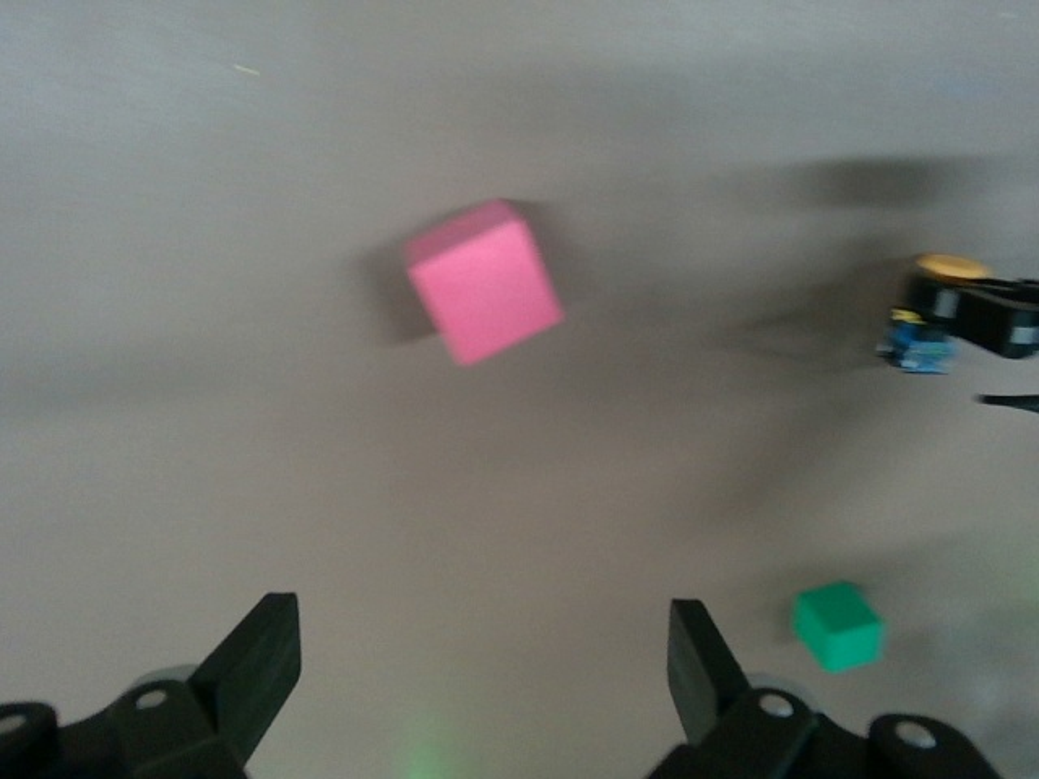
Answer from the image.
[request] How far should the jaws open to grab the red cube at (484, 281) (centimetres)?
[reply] Roughly 6.4 centimetres
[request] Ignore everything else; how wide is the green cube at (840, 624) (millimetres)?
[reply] Roughly 67 millimetres
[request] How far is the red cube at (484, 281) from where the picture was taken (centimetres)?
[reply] Roughly 31.7 centimetres
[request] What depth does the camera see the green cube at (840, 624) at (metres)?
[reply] Roughly 0.534 metres
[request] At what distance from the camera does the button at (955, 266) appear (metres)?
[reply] Roughly 0.418 metres
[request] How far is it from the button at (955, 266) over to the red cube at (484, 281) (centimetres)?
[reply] Roughly 32.6 centimetres
